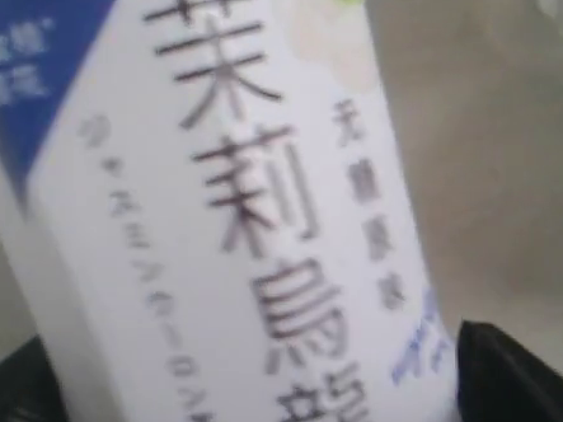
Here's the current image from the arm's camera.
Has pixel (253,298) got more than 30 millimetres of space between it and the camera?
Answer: Yes
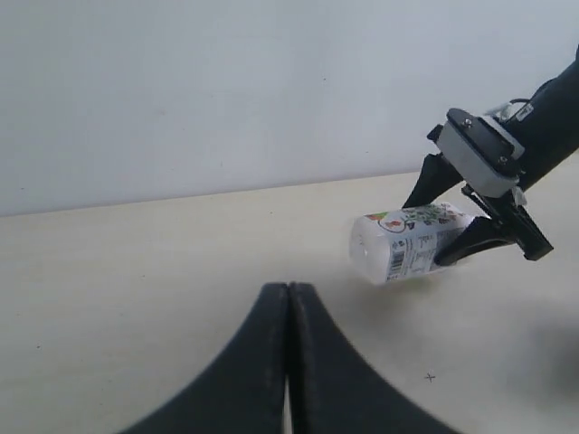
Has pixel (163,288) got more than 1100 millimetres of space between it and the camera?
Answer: No
